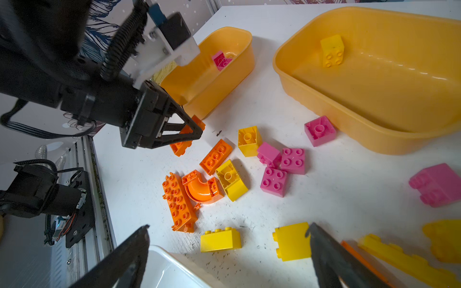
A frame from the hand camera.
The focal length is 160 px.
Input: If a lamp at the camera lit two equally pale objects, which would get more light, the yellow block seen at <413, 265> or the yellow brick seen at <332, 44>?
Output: the yellow block
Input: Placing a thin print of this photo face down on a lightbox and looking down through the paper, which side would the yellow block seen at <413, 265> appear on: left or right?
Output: left
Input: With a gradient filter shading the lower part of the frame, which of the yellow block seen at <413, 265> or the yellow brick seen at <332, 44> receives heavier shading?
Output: the yellow block
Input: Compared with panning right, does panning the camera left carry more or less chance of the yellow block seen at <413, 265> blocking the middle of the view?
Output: less
